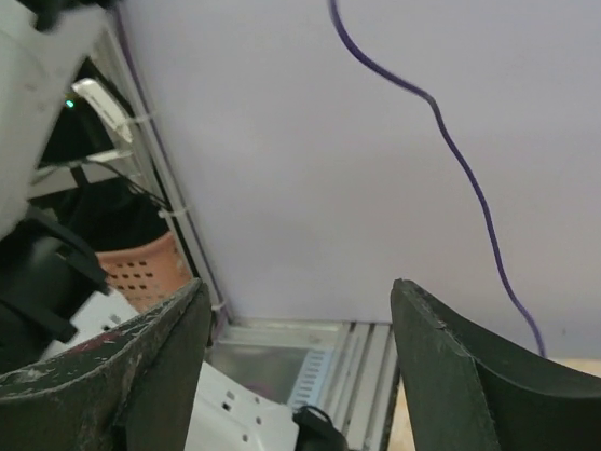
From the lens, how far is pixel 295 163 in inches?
23.37

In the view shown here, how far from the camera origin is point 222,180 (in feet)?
2.104

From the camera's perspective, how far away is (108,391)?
0.074 metres

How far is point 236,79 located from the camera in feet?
1.827

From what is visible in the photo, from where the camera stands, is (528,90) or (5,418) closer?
(5,418)

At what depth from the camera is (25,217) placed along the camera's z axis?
0.337m

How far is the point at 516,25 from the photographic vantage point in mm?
438

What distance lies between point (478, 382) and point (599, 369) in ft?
1.906

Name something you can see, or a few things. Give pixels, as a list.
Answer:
- purple wire [466, 167]

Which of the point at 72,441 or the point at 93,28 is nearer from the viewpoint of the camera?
the point at 72,441

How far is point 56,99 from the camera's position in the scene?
252 millimetres

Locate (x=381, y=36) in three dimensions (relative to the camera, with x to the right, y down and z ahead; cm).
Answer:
(8.4, -19.7, 48.1)

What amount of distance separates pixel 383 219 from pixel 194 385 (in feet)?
1.607

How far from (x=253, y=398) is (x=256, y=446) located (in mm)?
38

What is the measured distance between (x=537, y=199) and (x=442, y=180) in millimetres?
107

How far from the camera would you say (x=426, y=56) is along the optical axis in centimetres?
47.9

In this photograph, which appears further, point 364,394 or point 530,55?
point 364,394

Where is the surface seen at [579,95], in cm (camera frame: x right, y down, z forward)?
(27.8, -13.0, 45.2)
